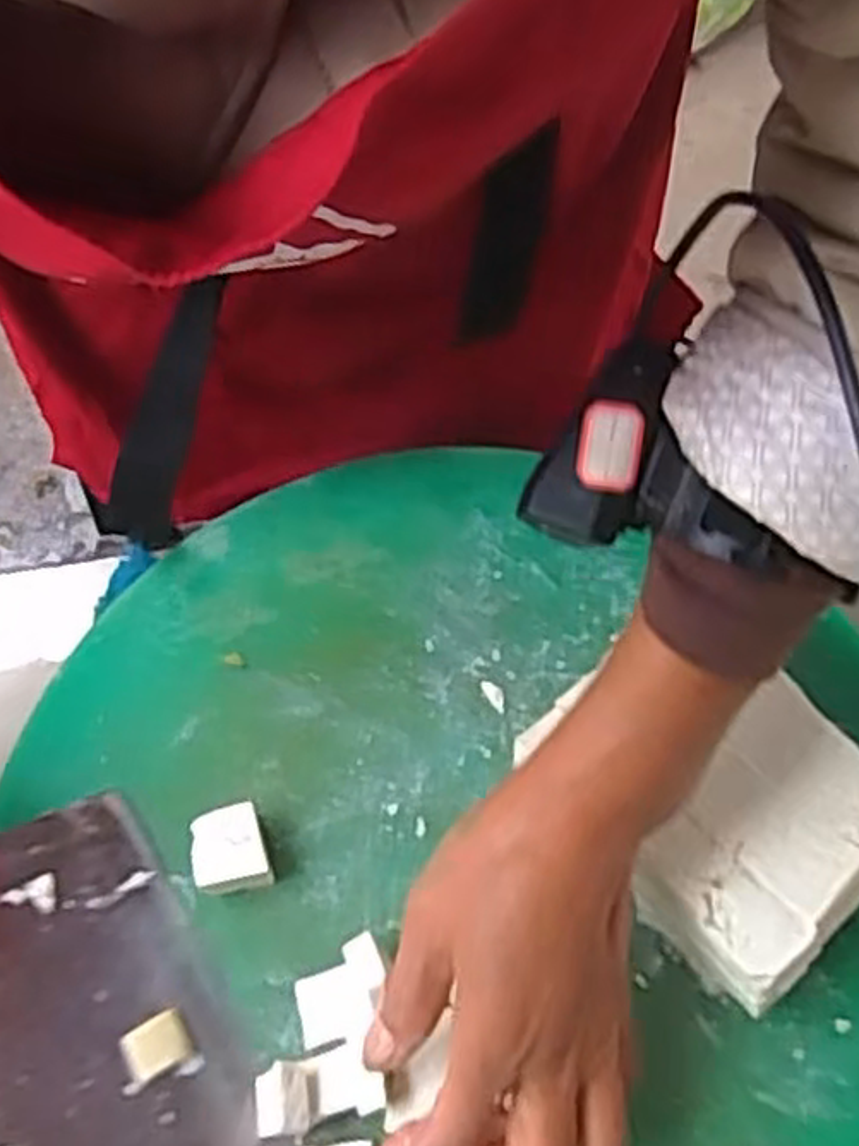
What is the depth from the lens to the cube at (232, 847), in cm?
47.6
